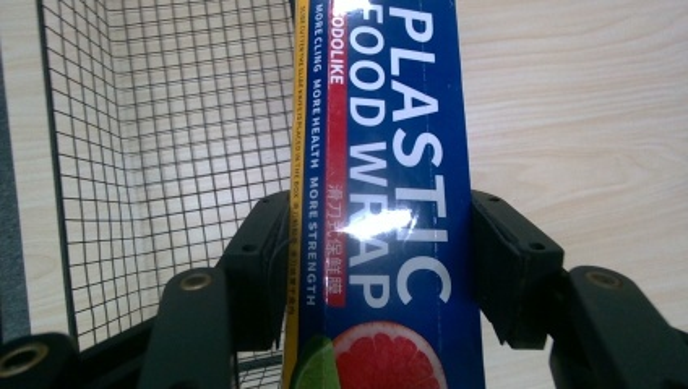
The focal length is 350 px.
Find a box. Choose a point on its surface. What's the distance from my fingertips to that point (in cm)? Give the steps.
Where the fingertips would meet: at (374, 218), depth ≈ 11.4 cm
Box: at (383, 320), depth ≈ 7.8 cm
Forward = object depth - fingertip depth = 7.8 - 11.4 = -3.6 cm
Right of the fingertips ≈ -0.1 cm
Down from the fingertips ≈ 2.0 cm
Distance = √(forward² + right² + down²) = √((-3.6)² + (-0.1)² + 2.0²) = 4.1 cm
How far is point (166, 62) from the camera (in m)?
0.278
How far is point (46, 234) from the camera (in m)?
0.264
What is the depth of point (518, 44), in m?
0.298
